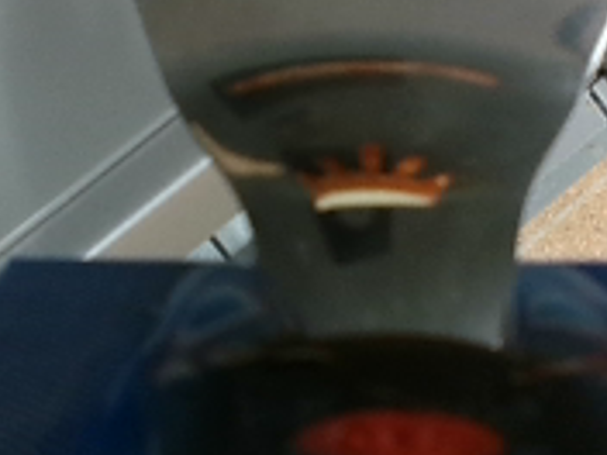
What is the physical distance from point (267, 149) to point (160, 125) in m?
0.072

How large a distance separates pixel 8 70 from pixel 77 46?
11 mm

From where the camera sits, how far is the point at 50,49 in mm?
160

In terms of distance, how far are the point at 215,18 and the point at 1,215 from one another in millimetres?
78

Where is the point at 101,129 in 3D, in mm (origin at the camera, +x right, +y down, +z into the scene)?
(-31, -15, 161)

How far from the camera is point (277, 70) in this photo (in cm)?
9.2

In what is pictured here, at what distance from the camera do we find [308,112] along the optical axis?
92mm

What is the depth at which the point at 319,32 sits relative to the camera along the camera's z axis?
0.091 meters

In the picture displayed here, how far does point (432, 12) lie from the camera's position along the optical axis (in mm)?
91

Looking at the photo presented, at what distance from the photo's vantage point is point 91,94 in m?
0.160

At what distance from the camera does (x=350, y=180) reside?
9.2 cm

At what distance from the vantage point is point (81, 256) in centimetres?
15.7

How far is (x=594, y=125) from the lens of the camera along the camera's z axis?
1.142ft

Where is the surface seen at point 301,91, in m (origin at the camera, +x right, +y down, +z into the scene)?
(0.000, -0.012, 0.092)

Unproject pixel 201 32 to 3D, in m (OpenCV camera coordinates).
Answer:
(-0.009, -0.017, 0.092)

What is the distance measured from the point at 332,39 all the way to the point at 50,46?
0.081 meters
